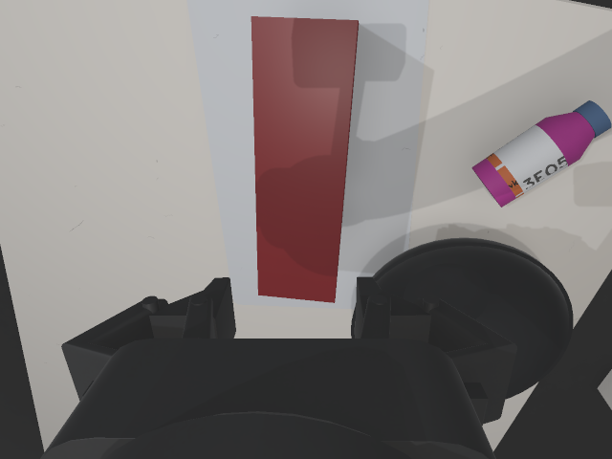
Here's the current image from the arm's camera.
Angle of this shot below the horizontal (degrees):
62
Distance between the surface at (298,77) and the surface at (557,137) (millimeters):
237
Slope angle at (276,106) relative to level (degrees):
0
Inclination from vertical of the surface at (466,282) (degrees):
90
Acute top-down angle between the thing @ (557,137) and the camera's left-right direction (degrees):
42
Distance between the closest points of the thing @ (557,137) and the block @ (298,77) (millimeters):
119
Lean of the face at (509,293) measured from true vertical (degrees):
55
